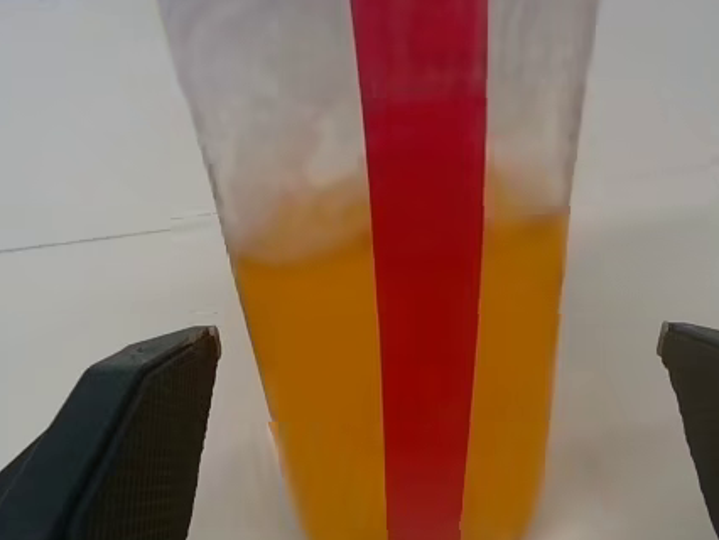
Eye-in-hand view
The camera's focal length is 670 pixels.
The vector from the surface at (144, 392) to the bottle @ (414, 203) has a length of 4 centimeters.
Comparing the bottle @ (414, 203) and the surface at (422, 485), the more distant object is the surface at (422, 485).
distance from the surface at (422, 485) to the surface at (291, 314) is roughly 4 centimeters
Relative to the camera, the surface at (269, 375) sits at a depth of 10 centimeters.
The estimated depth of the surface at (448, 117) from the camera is 7 centimeters.
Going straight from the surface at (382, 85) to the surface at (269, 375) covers 5 centimeters.
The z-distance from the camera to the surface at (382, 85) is 7 centimeters.
